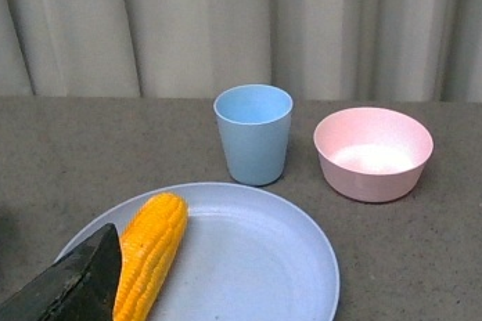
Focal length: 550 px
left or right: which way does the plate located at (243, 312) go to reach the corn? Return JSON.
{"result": "left"}
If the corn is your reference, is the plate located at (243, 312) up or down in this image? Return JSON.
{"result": "down"}
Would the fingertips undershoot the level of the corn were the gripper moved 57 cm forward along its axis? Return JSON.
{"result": false}
